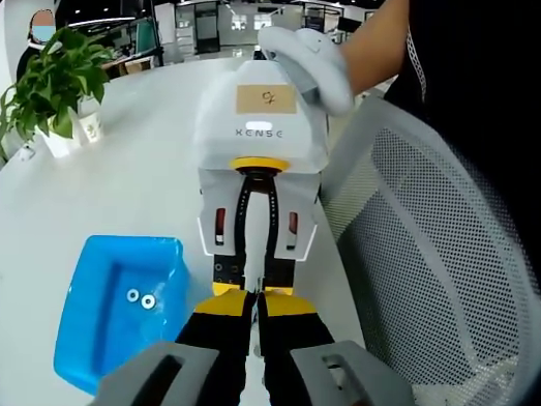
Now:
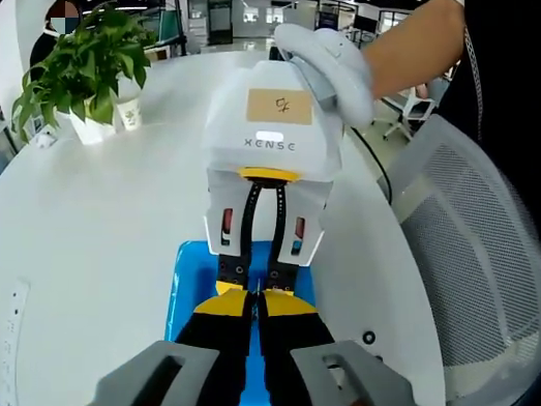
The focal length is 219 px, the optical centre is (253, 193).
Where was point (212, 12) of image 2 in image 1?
[199, 21]
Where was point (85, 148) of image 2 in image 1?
[55, 160]
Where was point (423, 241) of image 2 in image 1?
[366, 245]
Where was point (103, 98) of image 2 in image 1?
[63, 115]
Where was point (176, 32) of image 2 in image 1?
[153, 44]
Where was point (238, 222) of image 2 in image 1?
moved
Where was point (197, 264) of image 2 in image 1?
[106, 260]
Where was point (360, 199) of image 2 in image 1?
hidden
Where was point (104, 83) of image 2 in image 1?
[64, 102]
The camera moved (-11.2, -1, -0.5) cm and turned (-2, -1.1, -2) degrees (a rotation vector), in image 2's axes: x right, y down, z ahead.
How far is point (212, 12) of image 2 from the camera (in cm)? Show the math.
Same point in image 1: (199, 21)
Lens distortion: too large to triangulate
Depth ~ 419.5 cm
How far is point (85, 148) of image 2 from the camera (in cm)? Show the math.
Same point in image 1: (55, 160)
Lens distortion: too large to triangulate
Depth ~ 43.4 cm
